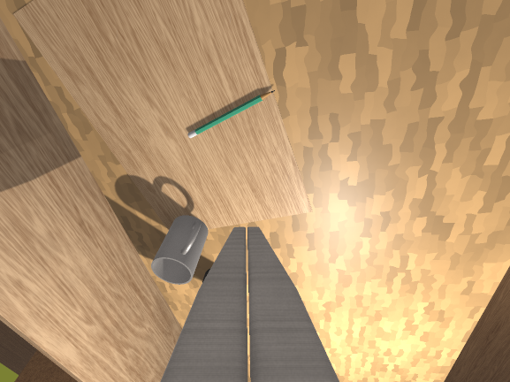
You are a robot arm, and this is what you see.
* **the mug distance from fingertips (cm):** 32.0
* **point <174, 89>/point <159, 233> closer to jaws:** point <174, 89>
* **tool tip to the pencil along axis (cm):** 23.7
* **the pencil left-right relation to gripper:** left
